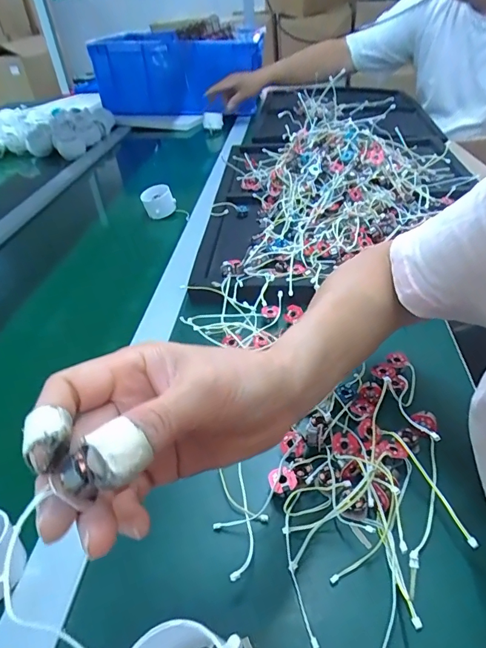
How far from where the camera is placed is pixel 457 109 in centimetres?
108.2

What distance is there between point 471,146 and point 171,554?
3.747ft

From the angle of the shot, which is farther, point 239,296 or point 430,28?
point 430,28

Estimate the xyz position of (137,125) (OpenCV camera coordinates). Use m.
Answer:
(-0.313, -0.589, 1.258)

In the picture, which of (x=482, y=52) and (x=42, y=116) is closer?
(x=482, y=52)

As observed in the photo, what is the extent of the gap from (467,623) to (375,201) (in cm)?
52.1

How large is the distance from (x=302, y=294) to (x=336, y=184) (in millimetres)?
241

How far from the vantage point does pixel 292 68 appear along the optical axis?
115.9 centimetres

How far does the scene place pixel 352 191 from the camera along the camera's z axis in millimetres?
636

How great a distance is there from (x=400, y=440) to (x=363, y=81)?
1163 mm

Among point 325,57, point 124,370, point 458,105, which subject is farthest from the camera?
point 325,57

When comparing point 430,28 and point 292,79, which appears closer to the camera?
point 430,28

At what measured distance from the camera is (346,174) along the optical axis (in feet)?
2.07

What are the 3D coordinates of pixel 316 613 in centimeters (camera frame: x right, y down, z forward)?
(4.3, 17.0, 25.0)

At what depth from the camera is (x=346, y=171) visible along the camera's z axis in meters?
0.64

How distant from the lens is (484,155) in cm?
104.0

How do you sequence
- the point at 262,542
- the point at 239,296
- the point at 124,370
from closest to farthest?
the point at 124,370 → the point at 262,542 → the point at 239,296

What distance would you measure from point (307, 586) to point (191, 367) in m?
0.17

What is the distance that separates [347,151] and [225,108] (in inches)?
23.25

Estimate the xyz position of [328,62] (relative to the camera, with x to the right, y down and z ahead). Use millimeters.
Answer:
(240, -737, 1199)

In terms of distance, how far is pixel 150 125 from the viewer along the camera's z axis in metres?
1.26

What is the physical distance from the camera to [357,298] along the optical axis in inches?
11.86

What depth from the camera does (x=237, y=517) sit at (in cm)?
29.9
